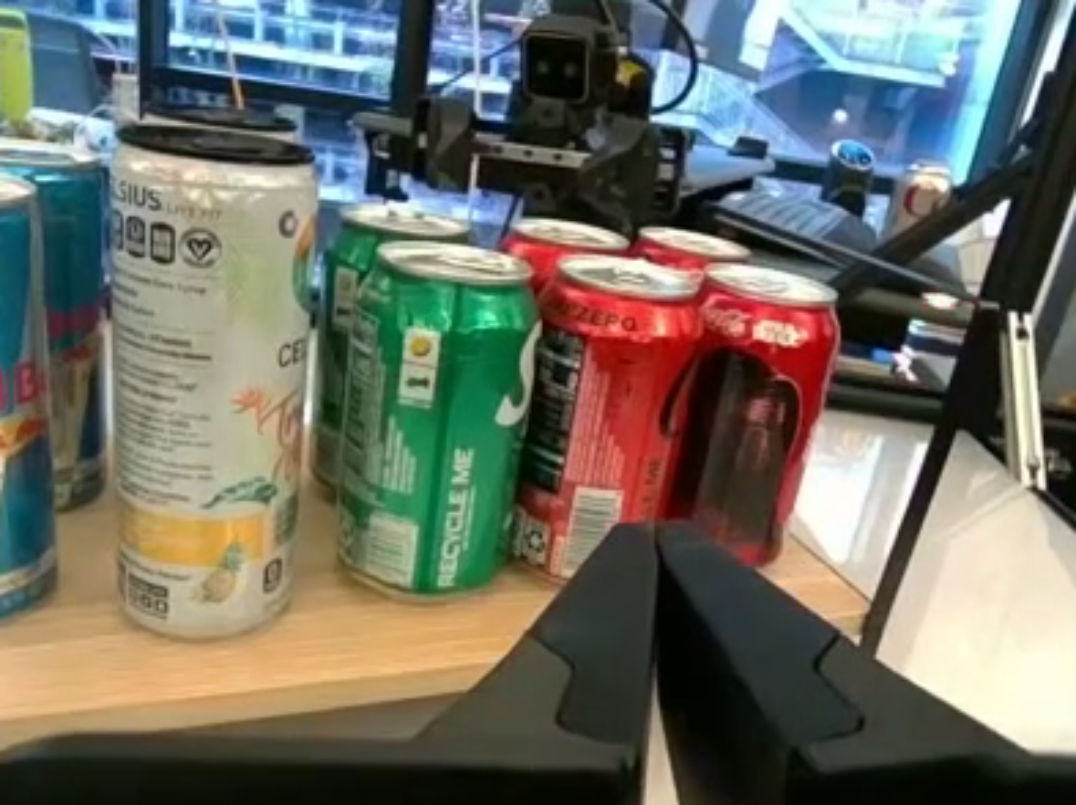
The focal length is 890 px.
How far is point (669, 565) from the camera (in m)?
0.090
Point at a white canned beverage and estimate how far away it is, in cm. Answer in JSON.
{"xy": [214, 187], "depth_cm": 23.1}
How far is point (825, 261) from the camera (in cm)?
106.6
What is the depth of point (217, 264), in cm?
23.8
